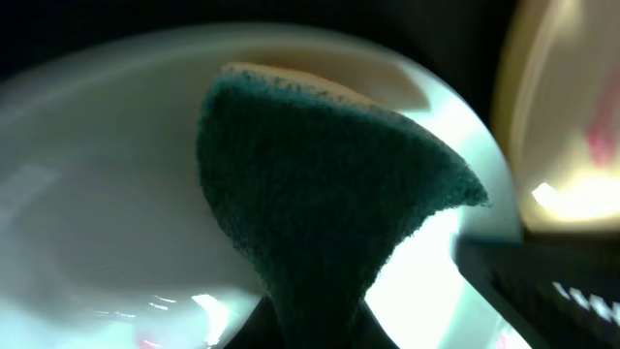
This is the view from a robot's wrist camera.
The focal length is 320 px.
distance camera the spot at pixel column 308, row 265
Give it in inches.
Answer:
2.9 in
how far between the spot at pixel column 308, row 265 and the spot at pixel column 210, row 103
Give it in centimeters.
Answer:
4.7 cm
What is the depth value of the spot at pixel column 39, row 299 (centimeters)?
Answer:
9.6 cm
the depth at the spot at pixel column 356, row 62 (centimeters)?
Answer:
8.3 cm
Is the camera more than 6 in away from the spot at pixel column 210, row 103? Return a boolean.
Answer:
false
